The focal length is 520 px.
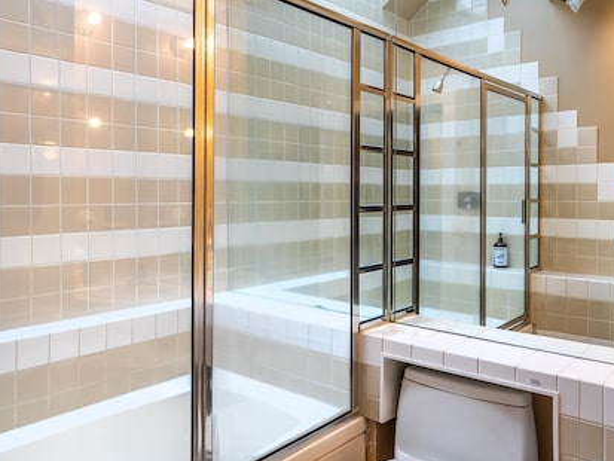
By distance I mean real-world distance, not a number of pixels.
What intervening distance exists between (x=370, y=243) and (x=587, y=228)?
0.87 m

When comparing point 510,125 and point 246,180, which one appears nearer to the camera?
point 246,180

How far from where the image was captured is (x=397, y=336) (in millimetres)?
2049

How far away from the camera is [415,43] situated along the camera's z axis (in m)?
2.47

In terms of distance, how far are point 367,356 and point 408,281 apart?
500 millimetres

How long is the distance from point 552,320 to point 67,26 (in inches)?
86.9

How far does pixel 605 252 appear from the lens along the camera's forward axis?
2.13 meters

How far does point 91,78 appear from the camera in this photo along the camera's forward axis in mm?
1852

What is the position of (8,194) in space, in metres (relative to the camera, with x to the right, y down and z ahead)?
(-1.01, -0.12, 1.67)

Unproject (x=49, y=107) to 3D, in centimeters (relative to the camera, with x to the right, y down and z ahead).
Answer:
(-91, -43, 175)

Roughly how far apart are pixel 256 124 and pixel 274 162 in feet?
0.57

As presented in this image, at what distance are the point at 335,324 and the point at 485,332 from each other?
0.59m

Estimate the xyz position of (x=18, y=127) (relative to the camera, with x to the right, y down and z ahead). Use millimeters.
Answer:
(-973, -348, 1663)

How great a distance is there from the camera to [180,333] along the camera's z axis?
186 centimetres

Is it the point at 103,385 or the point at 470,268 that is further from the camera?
the point at 470,268

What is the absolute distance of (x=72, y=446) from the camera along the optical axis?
1.90 m

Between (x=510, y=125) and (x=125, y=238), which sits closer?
(x=125, y=238)

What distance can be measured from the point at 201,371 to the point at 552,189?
1598 millimetres

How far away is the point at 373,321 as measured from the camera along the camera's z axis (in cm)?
222

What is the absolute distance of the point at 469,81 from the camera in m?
2.49

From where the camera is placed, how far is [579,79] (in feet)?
6.98
